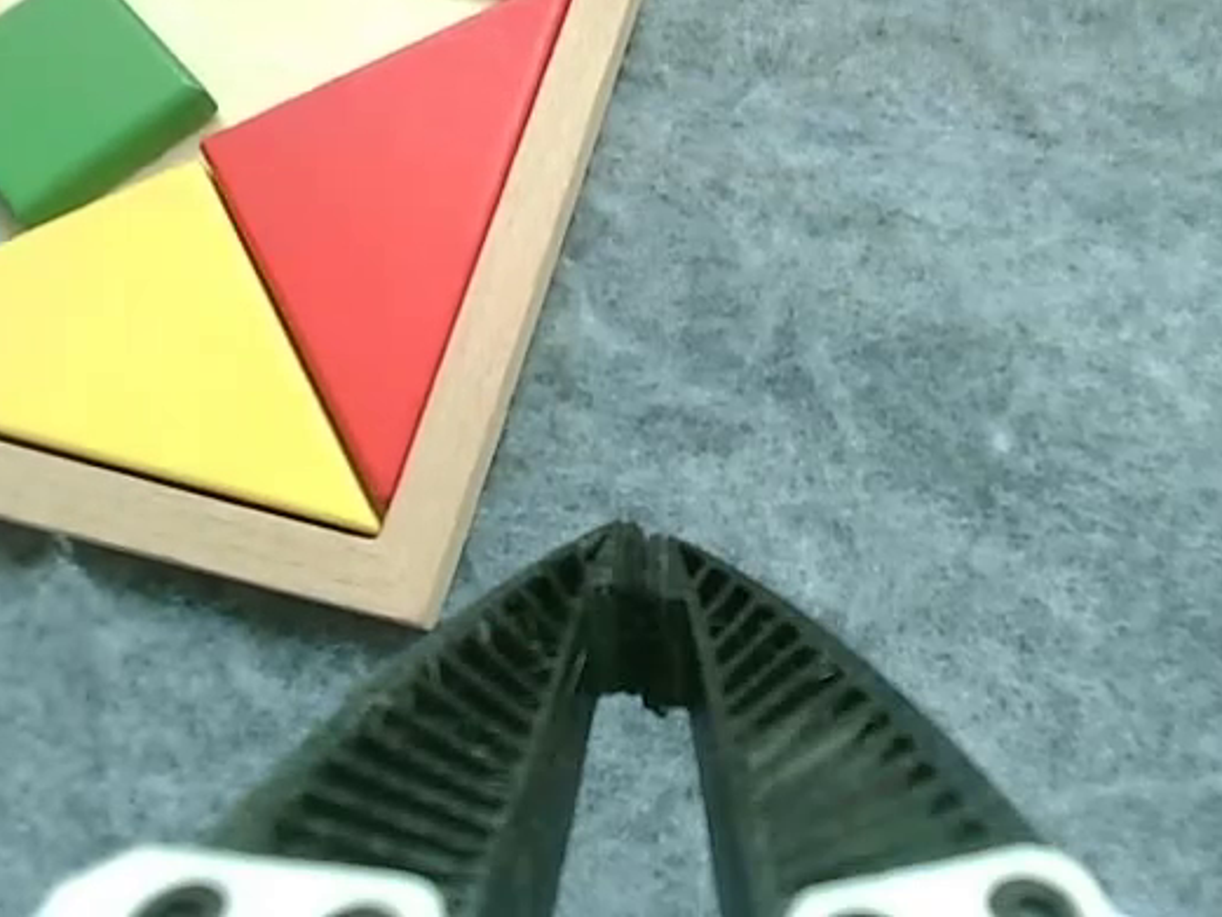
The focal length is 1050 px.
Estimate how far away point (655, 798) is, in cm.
14.5
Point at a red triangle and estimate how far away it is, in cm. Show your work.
Pixel: (362, 188)
Opposite edges: (206, 146), (479, 244)
Span in the image = √((479 - 206)² + (244 - 146)²) = 290 px
Physical span ≈ 4.6 cm
Depth = focal length · physical span / span in the image = 1050 · 4.6 / 290 = 16.7 cm
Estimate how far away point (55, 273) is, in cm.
15.9
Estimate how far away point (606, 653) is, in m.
0.11
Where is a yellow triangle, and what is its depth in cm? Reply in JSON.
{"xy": [111, 336], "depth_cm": 15.5}
